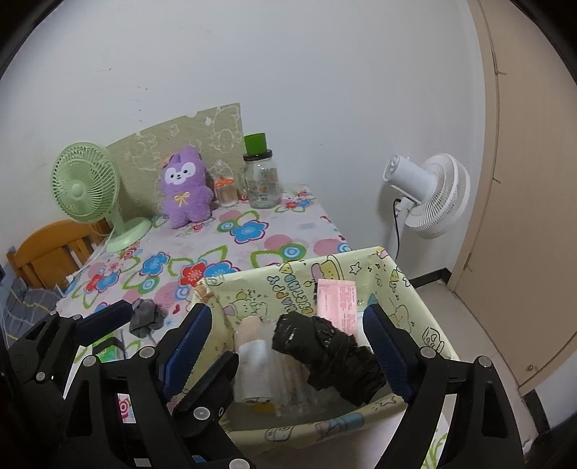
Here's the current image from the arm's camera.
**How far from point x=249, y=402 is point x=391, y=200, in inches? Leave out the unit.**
32.2

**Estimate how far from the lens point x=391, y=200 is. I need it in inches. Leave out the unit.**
30.4

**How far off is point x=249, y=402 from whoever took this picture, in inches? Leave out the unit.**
6.1

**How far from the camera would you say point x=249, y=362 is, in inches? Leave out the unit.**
7.2

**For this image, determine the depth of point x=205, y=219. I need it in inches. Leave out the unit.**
21.5

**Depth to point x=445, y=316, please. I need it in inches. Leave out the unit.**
38.1

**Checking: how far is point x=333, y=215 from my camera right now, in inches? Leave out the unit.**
30.4

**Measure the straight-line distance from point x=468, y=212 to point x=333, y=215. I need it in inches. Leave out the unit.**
30.2

